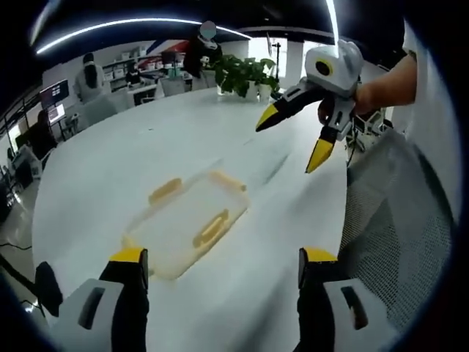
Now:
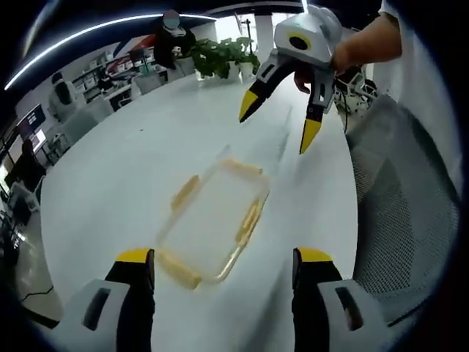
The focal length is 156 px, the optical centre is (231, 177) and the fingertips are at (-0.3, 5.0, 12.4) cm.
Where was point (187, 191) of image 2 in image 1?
[167, 191]
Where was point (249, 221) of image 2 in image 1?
[211, 231]
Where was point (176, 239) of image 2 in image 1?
[145, 230]
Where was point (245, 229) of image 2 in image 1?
[205, 237]
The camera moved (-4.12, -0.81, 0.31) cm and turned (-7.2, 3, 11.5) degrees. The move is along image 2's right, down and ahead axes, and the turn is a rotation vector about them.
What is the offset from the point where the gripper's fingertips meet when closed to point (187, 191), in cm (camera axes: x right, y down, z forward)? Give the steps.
Same point in image 1: (167, 191)
Lens distortion: too large to triangulate
Depth by eye: about 21.7 cm
Right of the camera = (x - centre x) * depth / focal length = (187 - 231) * 21.7 / 156 = -6.1 cm
Down from the camera = (y - centre y) * depth / focal length = (191 - 177) * 21.7 / 156 = 1.9 cm
From the fingertips = (right, down, depth) - fingertips = (-6.1, 1.9, 21.7) - (-0.3, 5.0, 12.4) = (-5.8, -3.1, 9.3) cm
Would the fingertips close on that exact spot? no
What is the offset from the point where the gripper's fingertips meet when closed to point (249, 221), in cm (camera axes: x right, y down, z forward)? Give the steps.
Same point in image 1: (211, 231)
Lens distortion: small
With the camera's turn undone = (211, 231) rotated by (7.2, -3, -11.5) degrees = (213, 214)
Parallax in x = 213 - 249 = -36 px
Pixels from centre = 213 - 231 = -18 px
Depth = (focal length * move right - pixels from centre * move ahead) / parallax = (156 * (-4.12) - (-18) * 0.31) / (-36) = (-642.72 - (-5.58)) / (-36) = -637.14 / (-36) = 17.7 cm
Right of the camera: about 2.1 cm
Down from the camera: about 5.2 cm
From the fingertips = (right, down, depth) - fingertips = (2.1, 5.2, 17.7) - (-0.3, 5.0, 12.4) = (2.4, 0.2, 5.3) cm
Would the fingertips close on that exact spot? no
